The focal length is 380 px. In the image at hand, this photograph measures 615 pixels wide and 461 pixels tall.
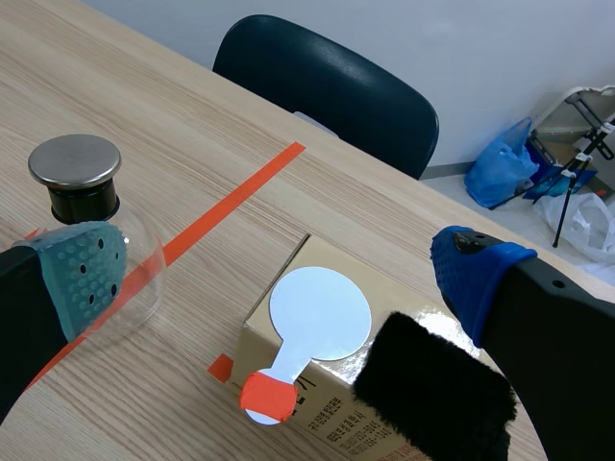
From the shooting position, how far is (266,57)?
2.124 ft

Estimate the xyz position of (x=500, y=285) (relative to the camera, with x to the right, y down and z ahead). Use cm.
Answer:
(4.4, 1.4, 8.8)

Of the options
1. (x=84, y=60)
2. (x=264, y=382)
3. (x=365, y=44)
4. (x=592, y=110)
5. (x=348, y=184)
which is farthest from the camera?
(x=592, y=110)

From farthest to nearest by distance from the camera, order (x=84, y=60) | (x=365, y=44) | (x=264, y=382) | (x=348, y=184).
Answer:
(x=365, y=44) → (x=84, y=60) → (x=348, y=184) → (x=264, y=382)

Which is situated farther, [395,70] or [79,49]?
[395,70]

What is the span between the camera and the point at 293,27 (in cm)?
66.3

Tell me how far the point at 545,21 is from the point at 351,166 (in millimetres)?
1405

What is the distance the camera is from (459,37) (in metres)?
1.329

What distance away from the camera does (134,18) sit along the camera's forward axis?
0.889 metres

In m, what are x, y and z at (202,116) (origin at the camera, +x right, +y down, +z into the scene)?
(-0.167, -0.168, 0.562)

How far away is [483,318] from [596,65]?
2269 millimetres

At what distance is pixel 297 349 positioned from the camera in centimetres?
24.8

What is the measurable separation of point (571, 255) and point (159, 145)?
6.347ft

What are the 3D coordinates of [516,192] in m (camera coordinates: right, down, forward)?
(1.004, -0.177, 1.842)

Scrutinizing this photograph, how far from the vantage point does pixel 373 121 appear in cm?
61.3

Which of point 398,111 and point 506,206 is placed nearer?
point 398,111

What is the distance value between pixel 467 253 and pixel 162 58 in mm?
702

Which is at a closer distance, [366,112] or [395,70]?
[366,112]

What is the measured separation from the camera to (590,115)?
1725 mm

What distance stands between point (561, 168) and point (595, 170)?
354mm

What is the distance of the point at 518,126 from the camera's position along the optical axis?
5.870ft

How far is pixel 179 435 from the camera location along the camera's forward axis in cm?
28.6

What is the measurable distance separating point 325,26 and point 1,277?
1200 millimetres
